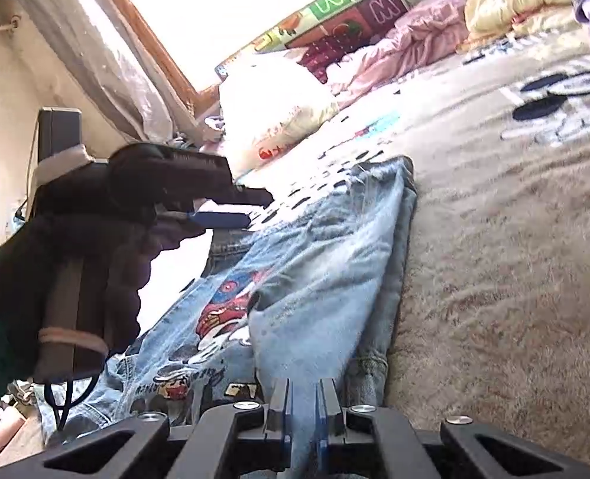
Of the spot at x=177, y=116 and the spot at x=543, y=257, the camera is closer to the spot at x=543, y=257.
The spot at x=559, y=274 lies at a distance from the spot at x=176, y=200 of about 9.1 in.
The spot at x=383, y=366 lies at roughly 8.2 in from the camera.
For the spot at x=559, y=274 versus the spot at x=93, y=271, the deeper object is the spot at x=93, y=271.
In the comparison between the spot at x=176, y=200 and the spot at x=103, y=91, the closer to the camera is the spot at x=176, y=200.
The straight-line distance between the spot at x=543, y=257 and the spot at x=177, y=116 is 81.5 in.
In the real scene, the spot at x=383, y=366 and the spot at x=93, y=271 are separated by 6.7 in, point to point.
